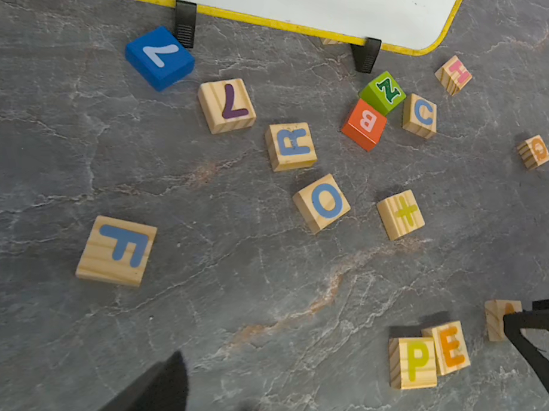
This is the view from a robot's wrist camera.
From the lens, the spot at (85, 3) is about 29.7 centimetres away.
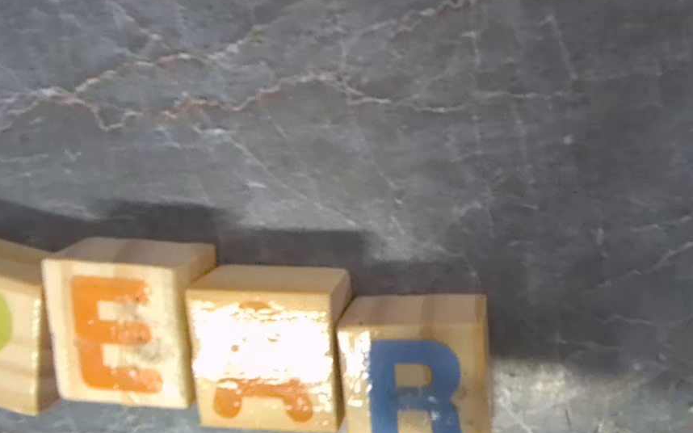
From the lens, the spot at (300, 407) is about 11.9 centimetres away.
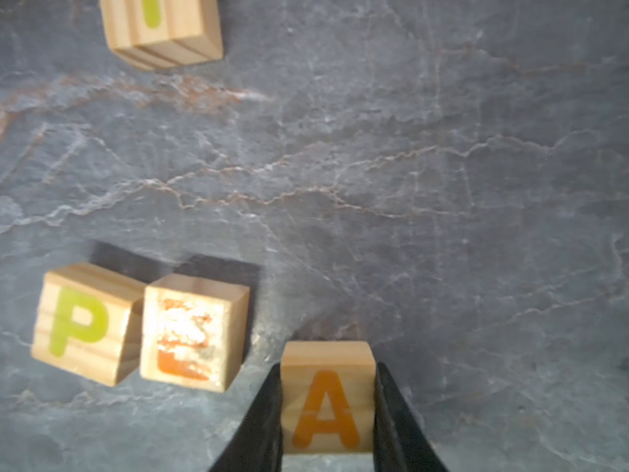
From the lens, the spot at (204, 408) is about 10.5 centimetres away.
